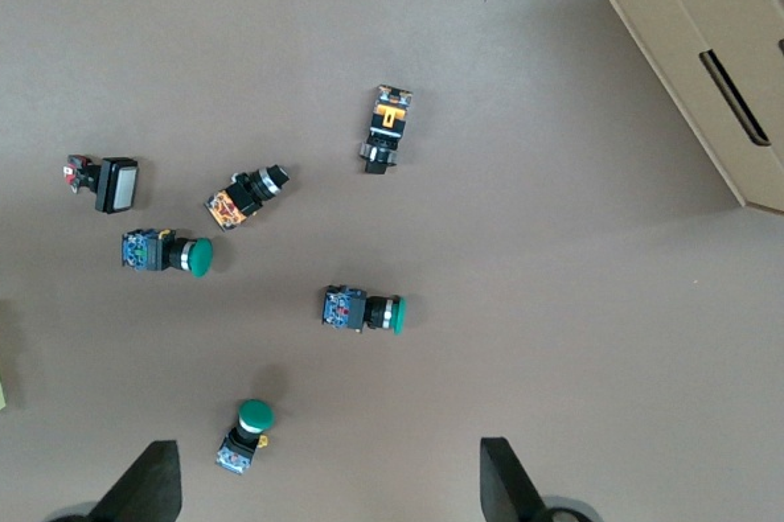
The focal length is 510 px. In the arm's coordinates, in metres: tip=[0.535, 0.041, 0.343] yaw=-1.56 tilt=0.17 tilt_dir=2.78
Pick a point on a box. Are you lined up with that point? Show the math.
Box: at (700, 4)
Going straight down, the gripper lands at: (370, 226)
Gap right in the picture ~ 0.227 m
Gap up in the picture ~ 0.174 m
Picture right, in the arm's axes = (cos(yaw), sin(yaw)) = (cos(-1.56), sin(-1.56)) = (0.011, -1.000)
Picture up, in the arm's axes = (-sin(yaw), cos(yaw)) = (1.000, 0.011)
Move = gap right * picture right + gap up * picture up = 0.227 * (0.011, -1.000) + 0.174 * (1.000, 0.011) = (0.176, -0.225) m
Target = tip + move = (0.535, 0.041) + (0.176, -0.225) = (0.711, -0.184) m
Length of the move = sqrt(0.176**2 + (-0.225)**2) = 0.286 m
Lined up (within 0.02 m)? 0.286 >= 0.02, so no
